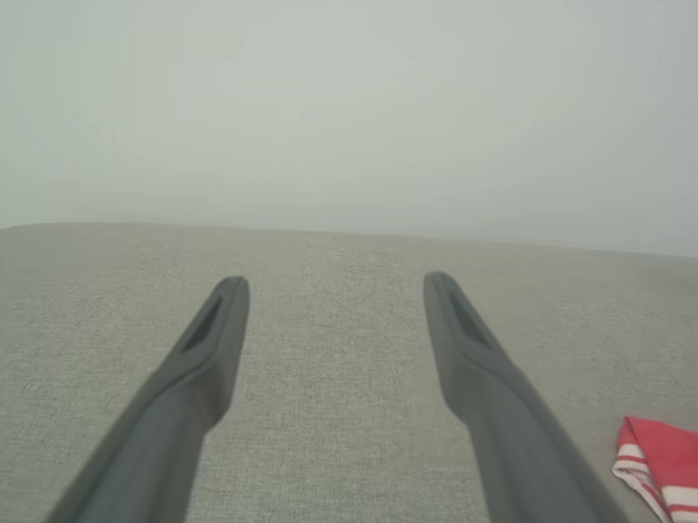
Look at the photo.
How far is point x=151, y=305 from me, looking through this camera?
34.5 centimetres
Can you tell me which is farther away, point x=548, y=210 or point x=401, y=350?
Point x=548, y=210
camera distance: point x=4, y=202 less than point x=67, y=269?
No
How far is point x=357, y=315 from where the picture was taken?
34.7 centimetres
Along the viewing direction, how far away is point x=465, y=375?
8.0 centimetres
What's the distance between point x=67, y=269 and point x=401, y=350?
30.2 centimetres
